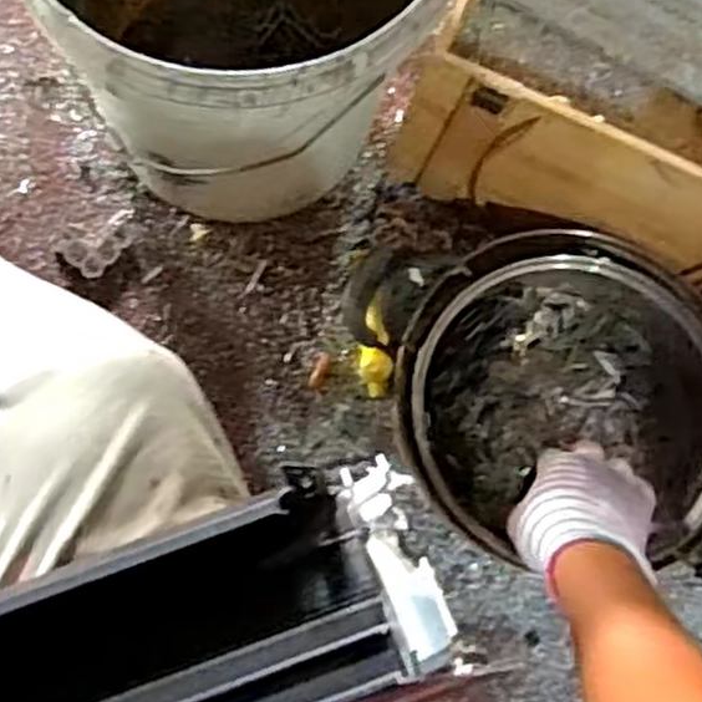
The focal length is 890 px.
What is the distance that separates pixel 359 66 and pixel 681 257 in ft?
1.16

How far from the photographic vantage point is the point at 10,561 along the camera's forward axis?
1.250 feet

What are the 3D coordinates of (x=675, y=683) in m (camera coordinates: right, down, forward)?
(0.156, 0.160, 0.469)

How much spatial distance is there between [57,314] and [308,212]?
0.40 metres

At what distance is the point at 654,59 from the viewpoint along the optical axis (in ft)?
1.63

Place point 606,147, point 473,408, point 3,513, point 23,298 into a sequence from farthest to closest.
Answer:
point 473,408 → point 606,147 → point 23,298 → point 3,513

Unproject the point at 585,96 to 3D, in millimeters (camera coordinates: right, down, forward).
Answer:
(225, -248, 860)

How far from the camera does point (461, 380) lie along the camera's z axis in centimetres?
74.9

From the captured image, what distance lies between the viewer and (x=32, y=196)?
0.79 meters

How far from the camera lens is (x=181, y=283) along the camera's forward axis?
2.584 feet

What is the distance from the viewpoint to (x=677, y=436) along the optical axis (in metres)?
0.77

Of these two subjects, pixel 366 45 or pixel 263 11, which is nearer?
pixel 366 45

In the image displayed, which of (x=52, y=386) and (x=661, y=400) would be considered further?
(x=661, y=400)

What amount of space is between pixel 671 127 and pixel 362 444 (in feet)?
1.40

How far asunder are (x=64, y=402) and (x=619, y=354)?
527 mm

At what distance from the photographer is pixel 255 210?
76.3 cm

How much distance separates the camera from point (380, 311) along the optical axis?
2.337 ft

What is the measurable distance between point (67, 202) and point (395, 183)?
30.6cm

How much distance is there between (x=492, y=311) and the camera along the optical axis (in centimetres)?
76.1

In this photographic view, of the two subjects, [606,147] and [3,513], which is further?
[606,147]

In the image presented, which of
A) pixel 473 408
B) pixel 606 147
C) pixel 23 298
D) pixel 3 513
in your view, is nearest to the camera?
pixel 3 513

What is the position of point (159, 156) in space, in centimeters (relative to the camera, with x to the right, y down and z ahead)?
(-14.9, -15.2, 66.7)

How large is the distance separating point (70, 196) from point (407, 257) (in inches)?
12.76
